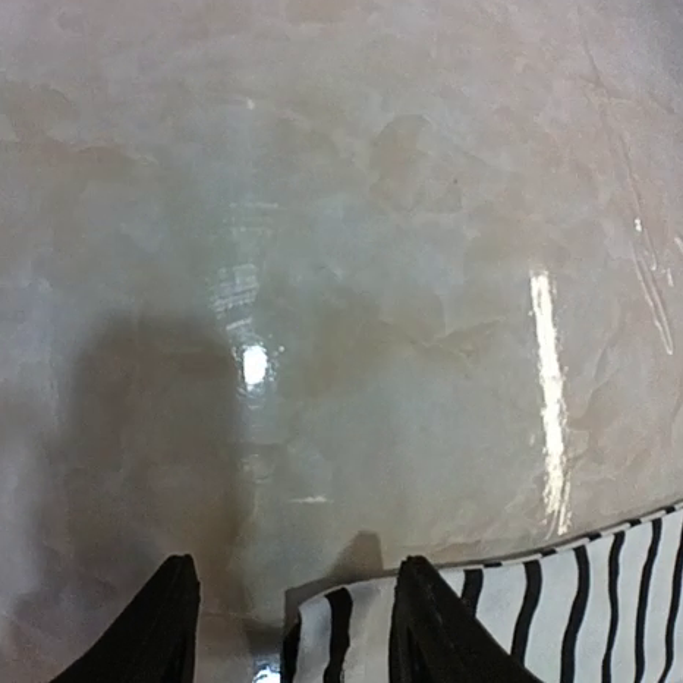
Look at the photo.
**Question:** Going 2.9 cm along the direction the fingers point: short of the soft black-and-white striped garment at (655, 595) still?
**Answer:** no

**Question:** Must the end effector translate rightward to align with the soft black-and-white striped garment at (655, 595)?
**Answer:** yes

